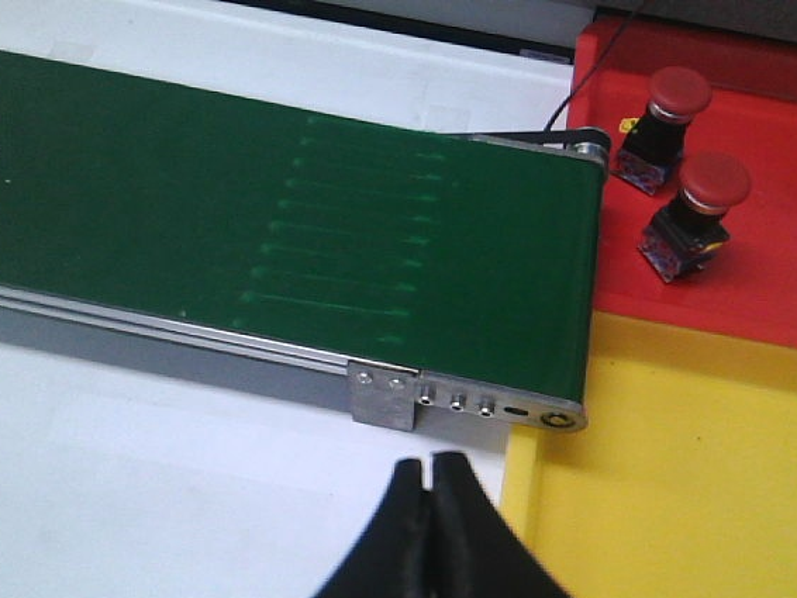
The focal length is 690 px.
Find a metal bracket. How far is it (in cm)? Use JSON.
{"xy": [380, 387], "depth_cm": 33.4}
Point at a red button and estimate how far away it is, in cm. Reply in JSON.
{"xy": [680, 92], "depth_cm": 41.2}
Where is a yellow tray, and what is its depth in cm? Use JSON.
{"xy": [708, 514], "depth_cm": 36.1}
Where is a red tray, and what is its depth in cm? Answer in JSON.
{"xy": [793, 282], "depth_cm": 44.0}
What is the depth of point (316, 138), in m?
0.39
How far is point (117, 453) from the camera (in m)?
0.36
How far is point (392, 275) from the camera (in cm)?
34.6
